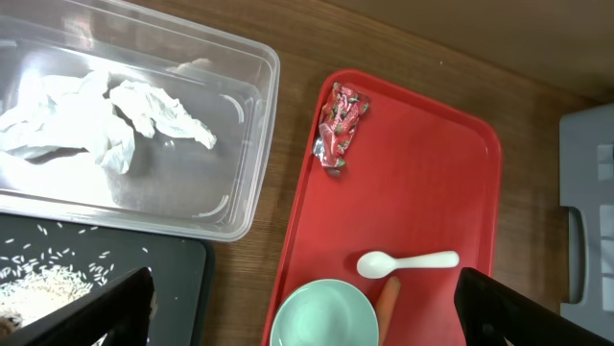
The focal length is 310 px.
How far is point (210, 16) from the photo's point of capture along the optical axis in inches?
15.34

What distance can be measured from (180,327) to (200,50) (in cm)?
28.6

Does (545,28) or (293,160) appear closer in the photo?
(293,160)

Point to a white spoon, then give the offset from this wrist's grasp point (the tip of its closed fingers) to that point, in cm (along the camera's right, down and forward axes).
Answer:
[408,261], offset (13.1, 8.0, 30.4)

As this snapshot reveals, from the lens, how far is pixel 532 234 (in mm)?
487

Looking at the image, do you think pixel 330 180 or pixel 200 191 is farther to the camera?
pixel 330 180

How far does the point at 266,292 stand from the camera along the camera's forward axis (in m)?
0.357

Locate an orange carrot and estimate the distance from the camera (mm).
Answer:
(386, 298), 376 mm

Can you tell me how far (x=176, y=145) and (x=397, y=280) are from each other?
311 mm

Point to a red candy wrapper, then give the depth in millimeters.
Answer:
[341, 126], 402 millimeters

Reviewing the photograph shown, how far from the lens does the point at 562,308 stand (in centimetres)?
47.4

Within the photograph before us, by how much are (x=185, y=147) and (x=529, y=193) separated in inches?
20.46

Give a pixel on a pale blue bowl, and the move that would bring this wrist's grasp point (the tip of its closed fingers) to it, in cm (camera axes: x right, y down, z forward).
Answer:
[321, 315], offset (1.7, 12.9, 26.0)

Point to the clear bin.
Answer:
(251, 183)

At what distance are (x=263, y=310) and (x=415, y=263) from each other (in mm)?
201

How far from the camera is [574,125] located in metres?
0.519

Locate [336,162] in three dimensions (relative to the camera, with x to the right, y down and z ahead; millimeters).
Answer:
(35, -13, 383)

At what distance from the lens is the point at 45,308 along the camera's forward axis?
11.53 inches

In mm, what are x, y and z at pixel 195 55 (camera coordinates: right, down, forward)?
(-119, -125, 328)

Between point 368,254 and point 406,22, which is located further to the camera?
point 406,22

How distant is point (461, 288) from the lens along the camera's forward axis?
0.303 feet

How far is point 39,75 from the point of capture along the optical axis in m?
0.320

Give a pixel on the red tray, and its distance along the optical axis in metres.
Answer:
(451, 173), 0.457 metres
